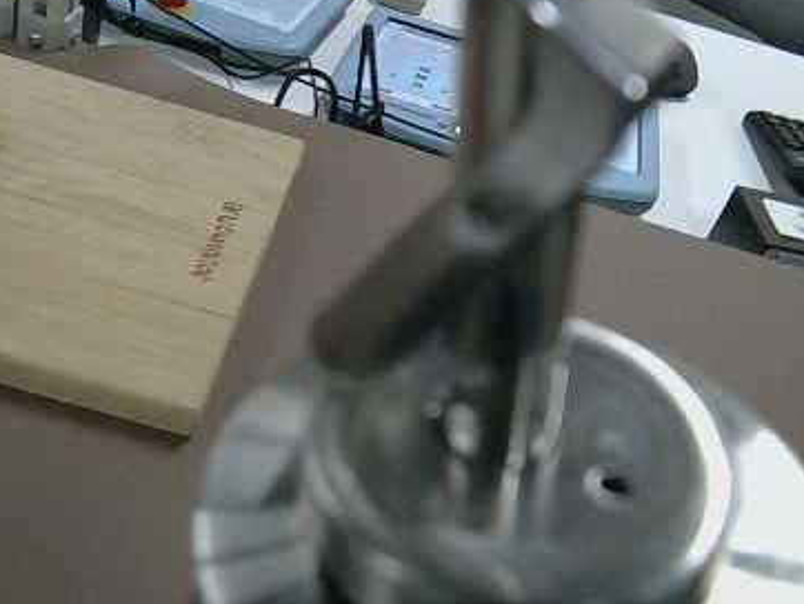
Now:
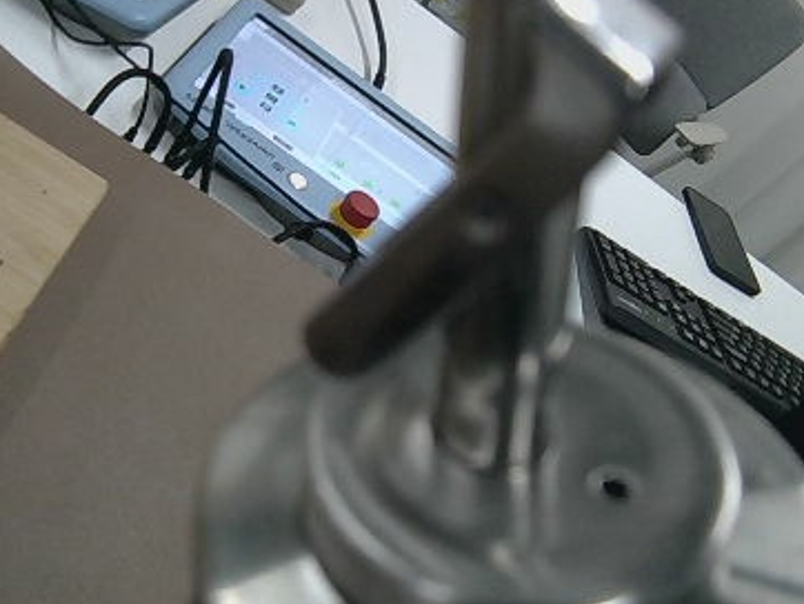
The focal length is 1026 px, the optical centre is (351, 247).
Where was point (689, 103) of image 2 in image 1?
out of view
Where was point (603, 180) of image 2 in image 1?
[758, 70]
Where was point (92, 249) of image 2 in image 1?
[306, 193]
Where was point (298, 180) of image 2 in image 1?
hidden
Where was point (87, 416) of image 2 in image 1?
hidden
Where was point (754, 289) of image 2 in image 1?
out of view
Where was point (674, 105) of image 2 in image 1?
out of view
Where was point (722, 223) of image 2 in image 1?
out of view
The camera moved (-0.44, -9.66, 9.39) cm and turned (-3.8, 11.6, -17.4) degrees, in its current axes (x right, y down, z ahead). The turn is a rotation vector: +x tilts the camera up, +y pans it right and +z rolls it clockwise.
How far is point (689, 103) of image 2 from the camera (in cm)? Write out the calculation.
Match in image 1: out of view, so can't triangulate
Depth ≈ 205.4 cm
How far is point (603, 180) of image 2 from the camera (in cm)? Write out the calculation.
Match in image 1: (758, 70)
Lens distortion: small
Without the rotation = (758, 70) rotated by (3.8, -11.6, 17.4) degrees = (580, 106)
Parallax in y = 106 − 180 = -74 px
Pixels from centre = 106 − 247 = -141 px
Depth = (focal length × move down − pixels from centre × move ahead) ÷ parallax = (1026 × (-9.66) − (-141) × 9.39) ÷ (-74) = (-9911.16 − (-1323.99)) ÷ (-74) = -8587.17 ÷ (-74) = 116.0 cm
